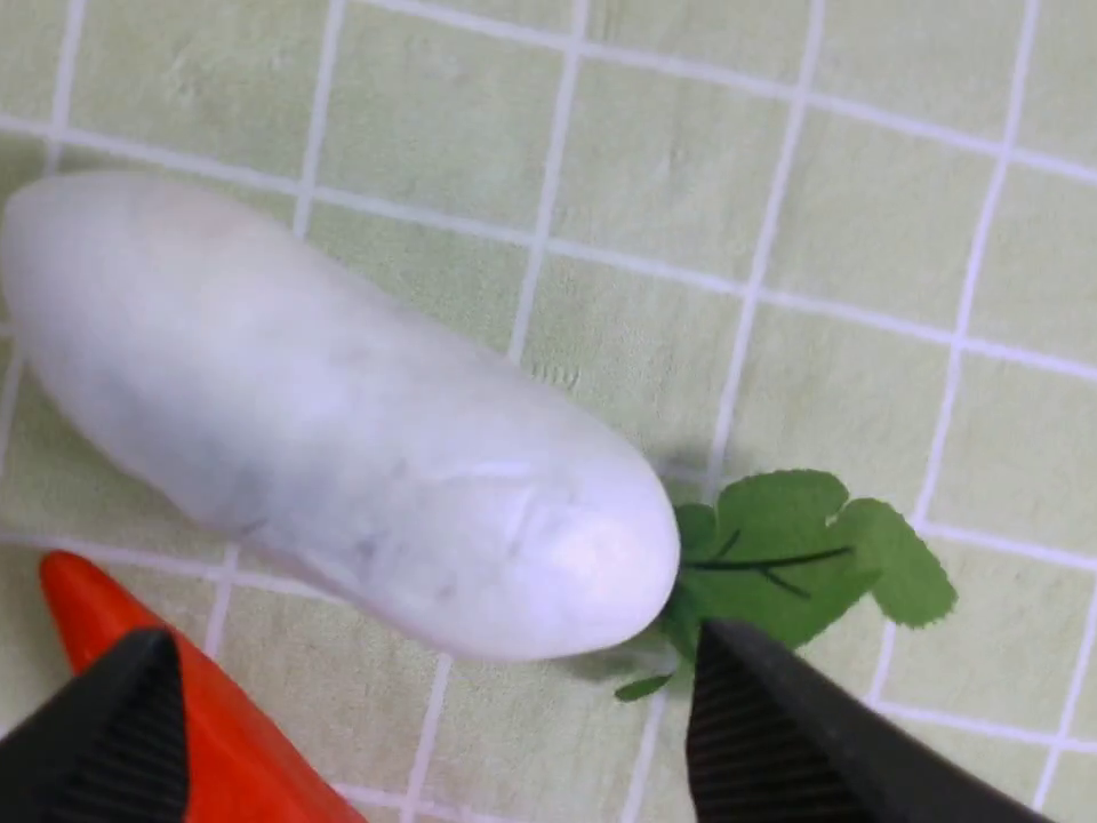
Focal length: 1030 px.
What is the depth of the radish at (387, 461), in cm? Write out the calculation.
Physical size ≈ 12.4 cm
Endpoints: (1, 234), (653, 618)
Size in pixels = sqrt((653 - 1)^2 + (618 - 234)^2) = 757 px
Distance = focal length * physical size / size in pixels = 1030 * 12.4 / 757 = 16.9 cm
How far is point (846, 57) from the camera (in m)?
0.209
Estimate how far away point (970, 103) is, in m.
0.213
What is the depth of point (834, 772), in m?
0.083
